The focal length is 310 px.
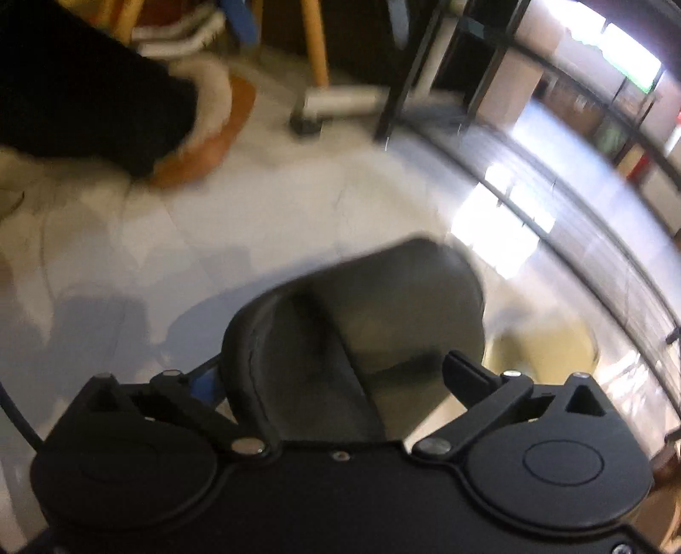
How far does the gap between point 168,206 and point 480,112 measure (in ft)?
2.40

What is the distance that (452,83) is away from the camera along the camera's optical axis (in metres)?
0.59

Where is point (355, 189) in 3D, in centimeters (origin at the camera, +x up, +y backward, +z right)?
(12.1, -42.4, 2.1)

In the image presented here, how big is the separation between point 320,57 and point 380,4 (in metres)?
0.25

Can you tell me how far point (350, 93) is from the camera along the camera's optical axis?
0.42 meters

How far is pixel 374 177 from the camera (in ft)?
1.49

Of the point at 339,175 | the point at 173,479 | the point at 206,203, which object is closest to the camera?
the point at 173,479

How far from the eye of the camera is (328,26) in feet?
1.93

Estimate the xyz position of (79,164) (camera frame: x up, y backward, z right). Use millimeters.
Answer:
(165, -325, -378)

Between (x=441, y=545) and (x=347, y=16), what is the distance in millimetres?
809

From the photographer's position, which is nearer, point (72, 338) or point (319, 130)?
point (72, 338)

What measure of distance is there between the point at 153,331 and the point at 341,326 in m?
0.21

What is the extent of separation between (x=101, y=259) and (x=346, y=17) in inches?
27.09

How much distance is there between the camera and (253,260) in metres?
0.31

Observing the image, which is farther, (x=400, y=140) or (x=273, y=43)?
(x=273, y=43)

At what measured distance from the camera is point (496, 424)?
0.212 ft

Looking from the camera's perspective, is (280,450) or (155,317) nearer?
(280,450)

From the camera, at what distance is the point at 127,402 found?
6.4 centimetres

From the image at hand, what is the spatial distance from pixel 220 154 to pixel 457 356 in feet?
1.06

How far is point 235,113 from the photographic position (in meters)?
0.37

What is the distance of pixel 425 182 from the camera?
48.3 cm

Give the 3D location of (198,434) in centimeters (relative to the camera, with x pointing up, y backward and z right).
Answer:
(-3.6, -6.2, -3.2)

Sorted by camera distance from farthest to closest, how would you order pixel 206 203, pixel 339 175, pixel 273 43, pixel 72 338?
pixel 273 43 > pixel 339 175 > pixel 206 203 > pixel 72 338
